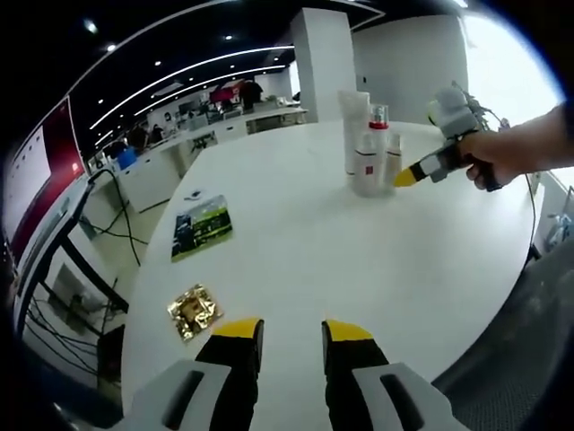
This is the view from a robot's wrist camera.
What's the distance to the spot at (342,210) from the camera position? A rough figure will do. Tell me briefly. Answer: 0.3 m, roughly.
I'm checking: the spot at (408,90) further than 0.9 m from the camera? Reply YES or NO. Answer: YES
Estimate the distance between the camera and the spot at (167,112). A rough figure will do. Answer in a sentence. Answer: I'd say 3.7 m.
